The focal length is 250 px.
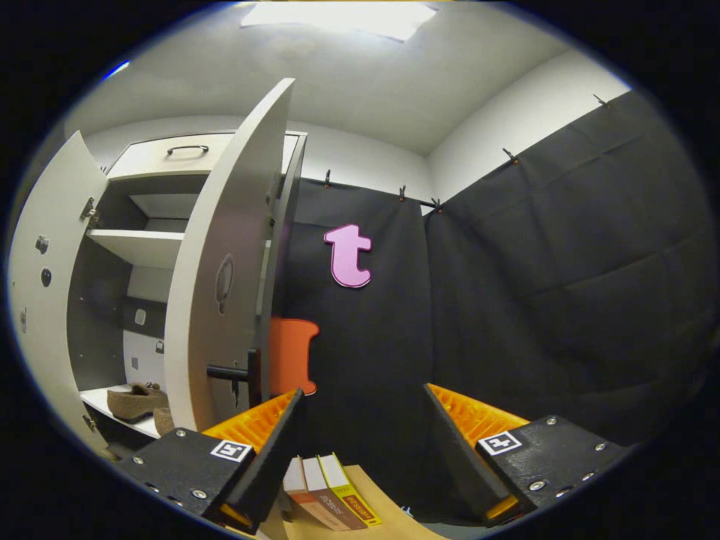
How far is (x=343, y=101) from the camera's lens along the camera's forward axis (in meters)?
1.328

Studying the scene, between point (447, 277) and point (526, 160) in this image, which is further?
point (447, 277)

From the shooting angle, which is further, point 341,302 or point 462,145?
point 462,145

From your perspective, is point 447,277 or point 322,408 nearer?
point 322,408

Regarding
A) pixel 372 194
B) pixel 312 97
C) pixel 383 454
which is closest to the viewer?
pixel 383 454

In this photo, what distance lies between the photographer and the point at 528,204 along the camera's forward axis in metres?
0.543

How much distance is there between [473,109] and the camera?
4.032 feet

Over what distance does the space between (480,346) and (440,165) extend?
1.545 m

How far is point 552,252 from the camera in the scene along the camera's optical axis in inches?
18.00

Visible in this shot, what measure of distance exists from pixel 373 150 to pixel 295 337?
1.636 metres

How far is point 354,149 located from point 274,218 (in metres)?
1.535

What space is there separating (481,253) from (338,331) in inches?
22.00

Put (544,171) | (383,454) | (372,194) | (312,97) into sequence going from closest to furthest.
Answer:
(544,171) → (383,454) → (372,194) → (312,97)

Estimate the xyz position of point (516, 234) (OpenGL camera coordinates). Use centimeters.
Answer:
(45.8, 12.2, -58.3)

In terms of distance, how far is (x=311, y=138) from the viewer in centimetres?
154.0

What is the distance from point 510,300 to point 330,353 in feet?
1.906

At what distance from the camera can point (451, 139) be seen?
58.70 inches

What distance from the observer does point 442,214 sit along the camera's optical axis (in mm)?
974

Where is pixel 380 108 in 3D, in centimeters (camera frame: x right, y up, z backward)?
(15.4, 136.3, -137.7)

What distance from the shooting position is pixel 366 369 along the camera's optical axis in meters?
0.716

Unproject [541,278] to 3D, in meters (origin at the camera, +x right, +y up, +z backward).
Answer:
(0.466, -0.021, -0.480)

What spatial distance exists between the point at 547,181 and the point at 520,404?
2.267ft

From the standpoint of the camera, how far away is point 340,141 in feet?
5.253
